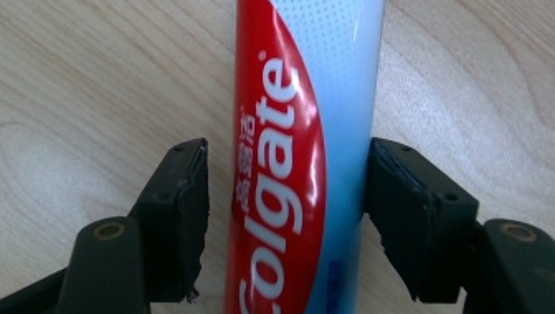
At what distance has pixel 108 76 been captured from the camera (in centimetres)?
12.5

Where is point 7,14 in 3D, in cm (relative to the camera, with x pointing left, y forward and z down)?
(10.0, 12.5, -5.3)

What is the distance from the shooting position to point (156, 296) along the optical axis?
0.242 feet

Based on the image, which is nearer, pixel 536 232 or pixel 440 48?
pixel 536 232

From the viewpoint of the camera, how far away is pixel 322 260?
0.082 m

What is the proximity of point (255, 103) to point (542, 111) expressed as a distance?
3.97 inches

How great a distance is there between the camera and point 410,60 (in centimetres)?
12.1

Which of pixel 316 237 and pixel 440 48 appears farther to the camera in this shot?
pixel 440 48

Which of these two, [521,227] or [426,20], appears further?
[426,20]

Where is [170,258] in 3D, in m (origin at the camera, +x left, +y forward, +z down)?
(0.021, 0.071, 0.020)

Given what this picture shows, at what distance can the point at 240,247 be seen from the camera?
82 mm

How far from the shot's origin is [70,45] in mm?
125

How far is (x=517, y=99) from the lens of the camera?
4.77 inches

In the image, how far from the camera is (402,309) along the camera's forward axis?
129 millimetres

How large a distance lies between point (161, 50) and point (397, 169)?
0.090 metres

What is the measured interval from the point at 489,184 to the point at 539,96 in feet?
0.106

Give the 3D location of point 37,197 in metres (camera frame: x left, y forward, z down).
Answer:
(0.090, 0.130, 0.015)

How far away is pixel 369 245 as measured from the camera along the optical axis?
0.127 metres

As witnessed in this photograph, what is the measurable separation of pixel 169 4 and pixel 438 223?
0.109 m

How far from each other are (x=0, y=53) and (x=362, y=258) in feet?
0.497

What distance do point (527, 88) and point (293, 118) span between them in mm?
91
